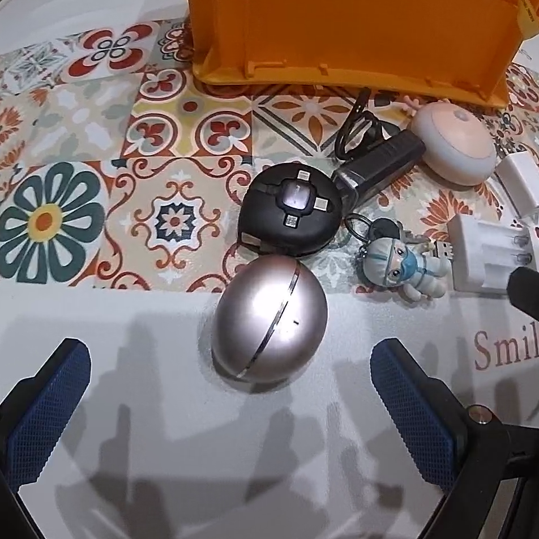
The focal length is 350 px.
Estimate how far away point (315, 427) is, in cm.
15.6
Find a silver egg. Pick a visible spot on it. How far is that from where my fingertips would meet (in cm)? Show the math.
Where the fingertips would meet: at (229, 335), depth ≈ 13.1 cm
Silver egg: at (273, 309), depth ≈ 15.3 cm
Forward = object depth - fingertip depth = 15.3 - 13.1 = 2.2 cm
Right of the fingertips ≈ 2.0 cm
Down from the fingertips ≈ -0.5 cm
Total distance = √(forward² + right² + down²) = √(2.2² + 2.0² + (-0.5)²) = 3.0 cm
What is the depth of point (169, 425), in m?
0.159
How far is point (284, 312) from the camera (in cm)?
15.3
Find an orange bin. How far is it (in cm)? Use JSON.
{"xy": [399, 8], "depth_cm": 17.7}
